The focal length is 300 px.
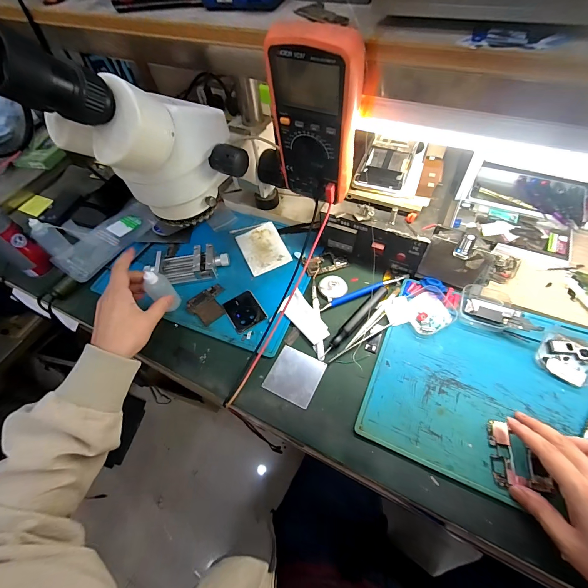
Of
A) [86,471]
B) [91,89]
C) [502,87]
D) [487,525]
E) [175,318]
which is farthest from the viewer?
[175,318]

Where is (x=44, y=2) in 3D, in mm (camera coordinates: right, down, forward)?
(-345, -403, 420)

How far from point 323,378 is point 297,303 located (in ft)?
0.40

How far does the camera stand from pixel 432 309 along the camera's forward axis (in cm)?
44.0

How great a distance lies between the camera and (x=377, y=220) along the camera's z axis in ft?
1.45

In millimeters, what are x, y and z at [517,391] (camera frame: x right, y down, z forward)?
(277, 121, 376)

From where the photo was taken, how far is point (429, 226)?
429mm

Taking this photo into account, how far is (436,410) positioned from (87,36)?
783 millimetres

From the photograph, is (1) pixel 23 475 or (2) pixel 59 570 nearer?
(2) pixel 59 570

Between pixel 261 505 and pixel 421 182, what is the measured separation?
3.342ft

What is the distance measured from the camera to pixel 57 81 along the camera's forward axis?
204 mm

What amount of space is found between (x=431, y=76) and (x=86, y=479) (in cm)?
57.0

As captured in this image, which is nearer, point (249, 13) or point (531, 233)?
point (249, 13)

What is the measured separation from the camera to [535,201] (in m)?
0.54

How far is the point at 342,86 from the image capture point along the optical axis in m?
0.27

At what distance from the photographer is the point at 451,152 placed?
1.621ft

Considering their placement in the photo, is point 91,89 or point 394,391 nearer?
point 91,89

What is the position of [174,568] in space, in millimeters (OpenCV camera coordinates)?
(-350, 806, 890)

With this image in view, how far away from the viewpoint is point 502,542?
302 mm

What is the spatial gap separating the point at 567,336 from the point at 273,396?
15.66 inches

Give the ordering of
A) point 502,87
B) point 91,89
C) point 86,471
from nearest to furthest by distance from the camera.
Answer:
point 91,89 < point 502,87 < point 86,471

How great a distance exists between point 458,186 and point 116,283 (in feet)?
1.89

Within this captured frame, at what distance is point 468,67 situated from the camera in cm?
25.7
